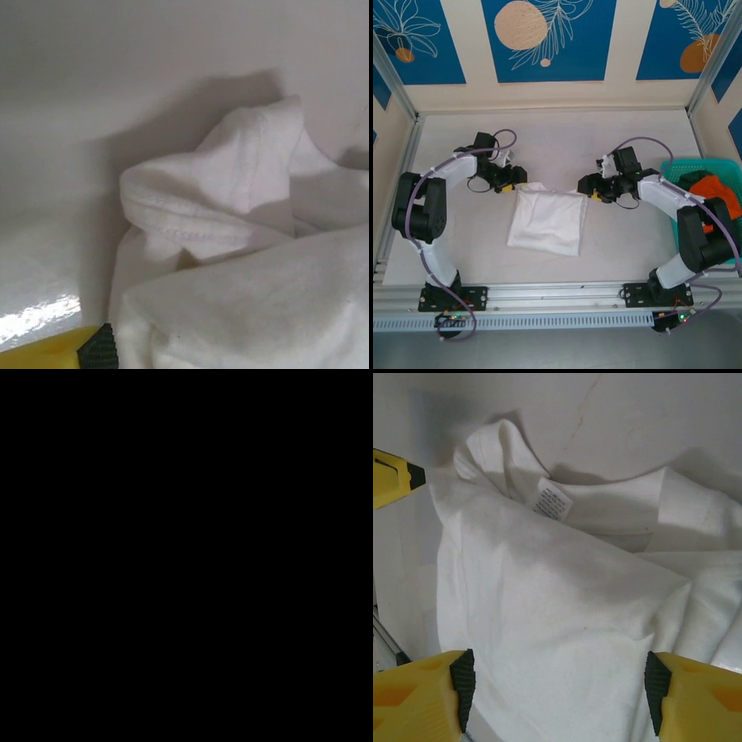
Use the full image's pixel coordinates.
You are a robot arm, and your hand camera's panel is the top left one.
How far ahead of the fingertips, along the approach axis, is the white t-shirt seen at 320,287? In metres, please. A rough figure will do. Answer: Around 0.04 m forward.
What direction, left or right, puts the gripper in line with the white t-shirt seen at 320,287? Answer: Right, judging by the image.
